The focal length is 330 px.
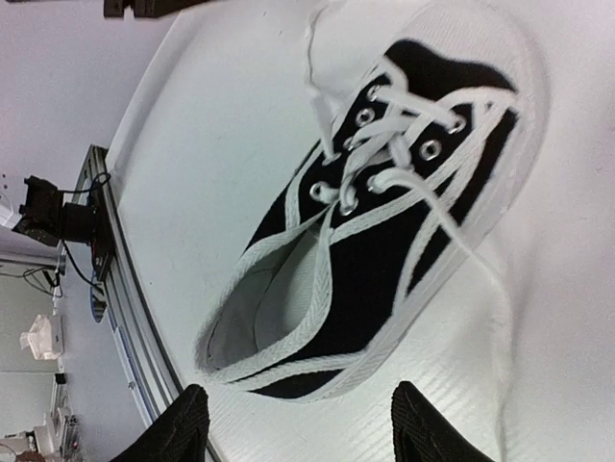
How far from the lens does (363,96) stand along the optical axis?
149 mm

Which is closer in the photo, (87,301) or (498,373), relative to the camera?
(498,373)

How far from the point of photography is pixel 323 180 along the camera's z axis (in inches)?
5.52

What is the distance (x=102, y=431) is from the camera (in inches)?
17.34

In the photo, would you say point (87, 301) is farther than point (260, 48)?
Yes

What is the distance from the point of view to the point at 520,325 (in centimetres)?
13.1

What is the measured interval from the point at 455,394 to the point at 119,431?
1.575 ft

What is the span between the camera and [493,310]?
0.14 meters

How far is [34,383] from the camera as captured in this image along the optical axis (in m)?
1.26

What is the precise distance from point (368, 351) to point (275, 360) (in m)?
0.04

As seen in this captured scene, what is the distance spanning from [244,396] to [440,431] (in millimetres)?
210

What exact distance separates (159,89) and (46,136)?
11.31 inches

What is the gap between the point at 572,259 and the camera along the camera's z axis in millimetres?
119

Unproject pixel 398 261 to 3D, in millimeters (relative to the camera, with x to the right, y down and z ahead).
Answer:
(39, 12, 128)

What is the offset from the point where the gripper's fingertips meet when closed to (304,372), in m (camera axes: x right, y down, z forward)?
(-0.001, 0.011, 0.044)

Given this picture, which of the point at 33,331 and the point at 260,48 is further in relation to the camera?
the point at 33,331

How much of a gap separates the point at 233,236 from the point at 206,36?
0.29 meters

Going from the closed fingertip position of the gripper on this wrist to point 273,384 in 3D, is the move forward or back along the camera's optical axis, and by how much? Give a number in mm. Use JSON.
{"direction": "forward", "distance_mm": 48}

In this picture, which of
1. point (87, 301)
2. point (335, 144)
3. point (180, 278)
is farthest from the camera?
point (87, 301)

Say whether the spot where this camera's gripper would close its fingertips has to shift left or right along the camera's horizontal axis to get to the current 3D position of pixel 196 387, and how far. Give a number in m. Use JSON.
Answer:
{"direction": "left", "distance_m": 0.033}

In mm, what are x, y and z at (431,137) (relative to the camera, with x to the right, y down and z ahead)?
(56, -40, 129)

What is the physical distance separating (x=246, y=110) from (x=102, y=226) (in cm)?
32.9

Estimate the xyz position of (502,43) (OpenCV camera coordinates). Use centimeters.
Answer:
(9.5, -8.8, 11.9)

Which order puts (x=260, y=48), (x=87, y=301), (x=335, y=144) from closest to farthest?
(x=335, y=144) → (x=260, y=48) → (x=87, y=301)

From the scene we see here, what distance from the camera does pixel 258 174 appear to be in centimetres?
26.2

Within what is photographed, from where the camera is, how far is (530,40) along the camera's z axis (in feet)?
0.45

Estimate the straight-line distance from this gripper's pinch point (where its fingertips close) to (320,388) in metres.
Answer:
0.06
